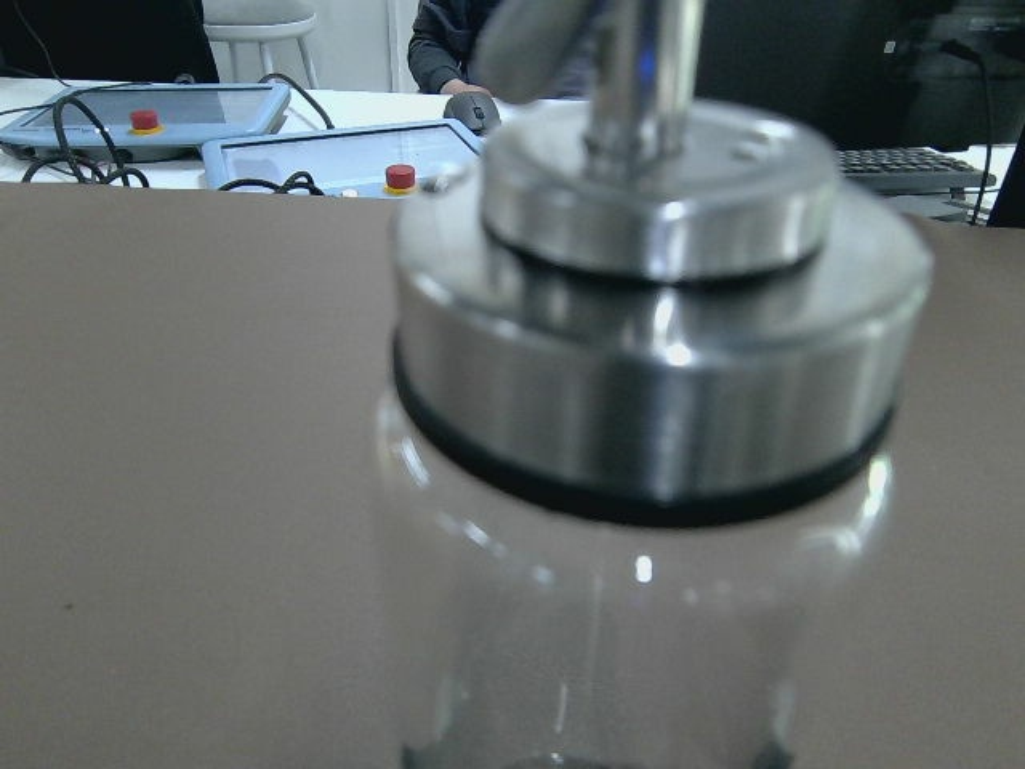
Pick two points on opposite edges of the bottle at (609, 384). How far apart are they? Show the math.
Real span ≈ 22.7 cm
Opposite edges: (394, 384), (897, 384)
Span in the image = 897 - 394 = 503 px
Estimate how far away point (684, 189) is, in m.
0.28
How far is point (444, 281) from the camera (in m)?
0.30
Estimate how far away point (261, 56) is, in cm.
188.8
